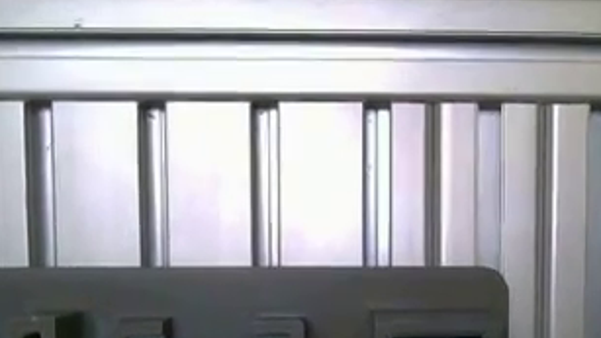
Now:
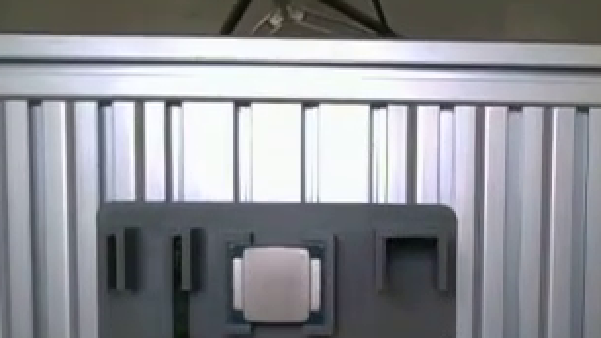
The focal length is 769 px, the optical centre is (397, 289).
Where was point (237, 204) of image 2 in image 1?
[146, 268]
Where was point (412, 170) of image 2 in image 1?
[433, 209]
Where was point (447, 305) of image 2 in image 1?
out of view
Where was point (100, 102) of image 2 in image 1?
out of view
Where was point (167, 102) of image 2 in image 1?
[27, 102]
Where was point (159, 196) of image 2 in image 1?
[18, 257]
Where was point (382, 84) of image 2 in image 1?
[383, 68]
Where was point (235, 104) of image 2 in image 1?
[141, 105]
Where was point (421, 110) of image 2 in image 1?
[448, 109]
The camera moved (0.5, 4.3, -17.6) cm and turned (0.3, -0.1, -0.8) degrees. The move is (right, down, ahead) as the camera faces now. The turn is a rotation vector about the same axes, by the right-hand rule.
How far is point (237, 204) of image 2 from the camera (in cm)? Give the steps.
In image 1: (146, 268)
Lens distortion: small
Corrected for the turn = (146, 268) rotated by (-0.3, 0.1, 0.8) degrees = (148, 269)
Disparity in x = 148 - 237 = -89 px
Pixels from centre = 148 - 397 = -249 px
Depth = (focal length · move right - pixels from centre · move ahead) / disparity = (769 · 0.5 - (-249) · (-17.6)) / (-89) = (384.5 - 4382.4) / (-89) = -3997.9 / (-89) = 44.9 cm
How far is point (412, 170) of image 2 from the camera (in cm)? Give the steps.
In image 1: (433, 209)
Lens distortion: small
Corrected for the turn = (433, 209) rotated by (-0.3, 0.1, 0.8) degrees = (435, 214)
Disparity in y = 214 - 170 = 44 px
Pixels from centre = 214 - 289 = -75 px
Depth = (focal length · move down - pixels from centre · move ahead) / disparity = (769 · 4.3 - (-75) · (-17.6)) / 44 = (3306.7 - 1320) / 44 = 1986.7 / 44 = 45.2 cm
